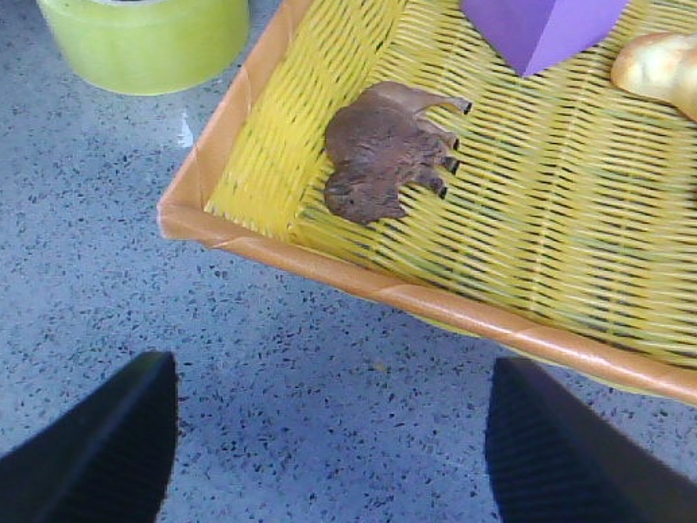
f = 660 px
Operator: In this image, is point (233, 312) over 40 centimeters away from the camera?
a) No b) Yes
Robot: a
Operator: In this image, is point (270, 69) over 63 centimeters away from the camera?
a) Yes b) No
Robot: b
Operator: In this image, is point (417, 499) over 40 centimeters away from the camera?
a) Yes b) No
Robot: b
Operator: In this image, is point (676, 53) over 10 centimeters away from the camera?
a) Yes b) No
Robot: a
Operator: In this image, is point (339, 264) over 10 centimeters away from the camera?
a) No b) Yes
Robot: b
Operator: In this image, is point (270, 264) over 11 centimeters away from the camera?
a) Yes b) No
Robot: a
